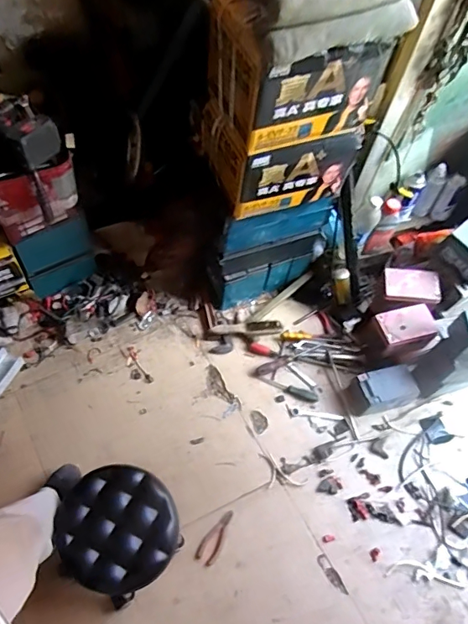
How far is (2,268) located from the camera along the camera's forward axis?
1314 mm

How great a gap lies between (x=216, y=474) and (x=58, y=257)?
804 mm

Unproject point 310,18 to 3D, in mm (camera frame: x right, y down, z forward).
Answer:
(116, -486, 898)

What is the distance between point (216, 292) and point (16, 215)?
712 millimetres

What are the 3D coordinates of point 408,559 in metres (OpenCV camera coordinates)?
(0.443, 0.652, 1.241)

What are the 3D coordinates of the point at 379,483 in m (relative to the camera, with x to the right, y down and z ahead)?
(0.393, 0.491, 1.345)

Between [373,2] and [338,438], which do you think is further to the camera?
[338,438]

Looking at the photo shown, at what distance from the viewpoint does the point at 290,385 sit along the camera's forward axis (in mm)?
1481

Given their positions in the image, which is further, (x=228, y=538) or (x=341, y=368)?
(x=341, y=368)

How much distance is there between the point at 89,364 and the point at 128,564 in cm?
64.7

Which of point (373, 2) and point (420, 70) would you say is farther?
point (420, 70)

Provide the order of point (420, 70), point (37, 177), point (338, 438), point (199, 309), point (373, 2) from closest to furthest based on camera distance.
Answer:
point (373, 2) → point (37, 177) → point (420, 70) → point (338, 438) → point (199, 309)

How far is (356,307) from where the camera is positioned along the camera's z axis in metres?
1.621

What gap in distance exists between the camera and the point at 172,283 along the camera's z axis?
158.9cm

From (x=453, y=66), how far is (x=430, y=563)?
3.923 ft

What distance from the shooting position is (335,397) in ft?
4.828

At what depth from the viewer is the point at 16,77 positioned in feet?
4.158

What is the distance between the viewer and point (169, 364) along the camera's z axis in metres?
1.472

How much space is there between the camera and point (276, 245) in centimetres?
145.4

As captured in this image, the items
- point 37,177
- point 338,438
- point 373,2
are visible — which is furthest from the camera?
point 338,438

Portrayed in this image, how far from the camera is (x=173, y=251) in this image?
5.185ft

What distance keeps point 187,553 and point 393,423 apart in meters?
0.708

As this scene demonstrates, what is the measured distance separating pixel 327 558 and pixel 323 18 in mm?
1197
